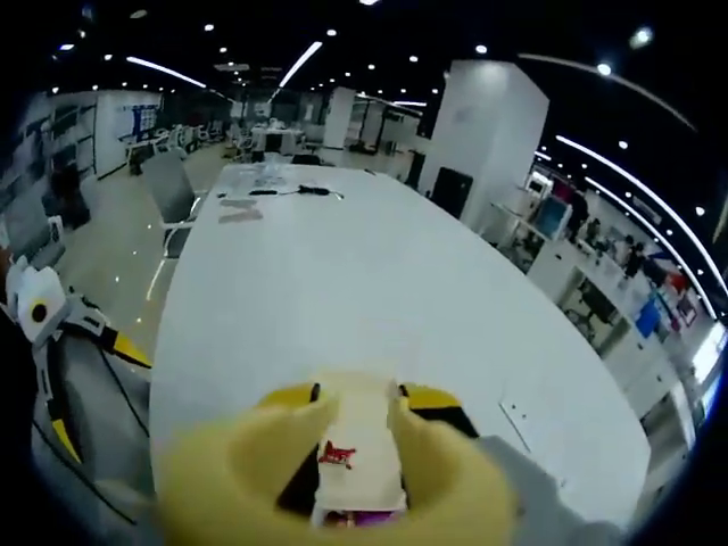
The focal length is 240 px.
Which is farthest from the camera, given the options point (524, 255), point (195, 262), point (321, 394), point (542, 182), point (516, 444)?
point (542, 182)

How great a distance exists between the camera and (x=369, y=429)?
282 millimetres

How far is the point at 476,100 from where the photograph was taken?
203.7 cm

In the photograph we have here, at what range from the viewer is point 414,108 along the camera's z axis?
513.7 cm

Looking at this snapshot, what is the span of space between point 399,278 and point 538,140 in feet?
11.085

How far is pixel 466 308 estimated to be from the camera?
563 millimetres

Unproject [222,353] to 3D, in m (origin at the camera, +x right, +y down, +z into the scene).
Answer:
(-0.221, 0.119, 0.326)

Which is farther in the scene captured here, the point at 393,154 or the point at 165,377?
the point at 393,154

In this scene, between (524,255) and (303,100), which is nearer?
(524,255)

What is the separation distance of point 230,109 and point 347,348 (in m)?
7.186

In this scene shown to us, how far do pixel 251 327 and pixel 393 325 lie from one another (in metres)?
0.268

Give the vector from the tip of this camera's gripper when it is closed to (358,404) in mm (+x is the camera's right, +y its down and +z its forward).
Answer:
(-13, 125, 183)

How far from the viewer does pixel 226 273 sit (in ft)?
1.558

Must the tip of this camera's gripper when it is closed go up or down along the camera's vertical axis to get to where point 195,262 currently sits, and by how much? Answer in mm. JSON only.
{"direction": "up", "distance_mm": 96}

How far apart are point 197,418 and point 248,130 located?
263.53 inches

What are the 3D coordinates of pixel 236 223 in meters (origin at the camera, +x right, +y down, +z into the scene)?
(-0.382, -0.172, 0.656)

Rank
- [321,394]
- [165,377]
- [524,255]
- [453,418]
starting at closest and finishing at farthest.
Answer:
[453,418] → [321,394] → [165,377] → [524,255]

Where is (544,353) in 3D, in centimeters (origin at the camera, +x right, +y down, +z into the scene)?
(49.3, 19.8, 47.7)

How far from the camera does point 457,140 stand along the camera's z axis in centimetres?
244.2

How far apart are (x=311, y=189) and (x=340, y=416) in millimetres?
938

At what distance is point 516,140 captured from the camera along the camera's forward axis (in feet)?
6.842

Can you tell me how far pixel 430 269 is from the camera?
2.237ft

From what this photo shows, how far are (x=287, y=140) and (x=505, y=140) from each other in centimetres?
436.4

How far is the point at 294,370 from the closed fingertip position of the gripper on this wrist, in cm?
25.6

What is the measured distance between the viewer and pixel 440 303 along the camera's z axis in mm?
558

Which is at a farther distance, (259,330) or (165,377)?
(259,330)

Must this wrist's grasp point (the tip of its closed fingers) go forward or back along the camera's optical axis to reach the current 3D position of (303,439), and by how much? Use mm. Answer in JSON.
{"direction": "back", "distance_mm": 55}
